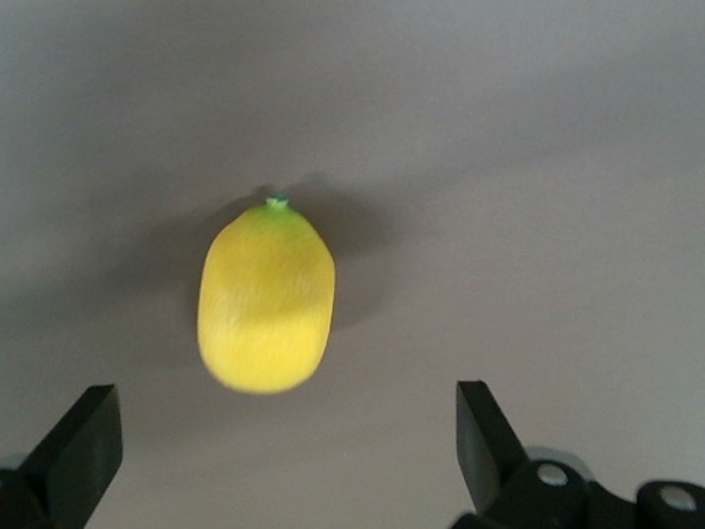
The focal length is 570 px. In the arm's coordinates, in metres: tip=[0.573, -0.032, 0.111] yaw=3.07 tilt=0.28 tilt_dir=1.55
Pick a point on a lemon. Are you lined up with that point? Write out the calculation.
Lemon: at (269, 277)
Spot straight below the gripper: (296, 239)
Gap right in the picture ~ -0.010 m
Gap up in the picture ~ -0.010 m
Picture right, in the arm's axes = (cos(yaw), sin(yaw)) = (cos(3.07), sin(3.07)) = (-0.997, 0.072)
Picture up, in the arm's axes = (-sin(yaw), cos(yaw)) = (-0.072, -0.997)
Move = gap right * picture right + gap up * picture up = -0.010 * (-0.997, 0.072) + (-0.010) * (-0.072, -0.997) = (0.011, 0.009) m
Target = tip + move = (0.573, -0.032) + (0.011, 0.009) = (0.584, -0.023) m
Length of the move = sqrt(0.011**2 + 0.009**2) = 0.014 m
Lined up (within 0.02 m)? 0.014 < 0.02, so yes
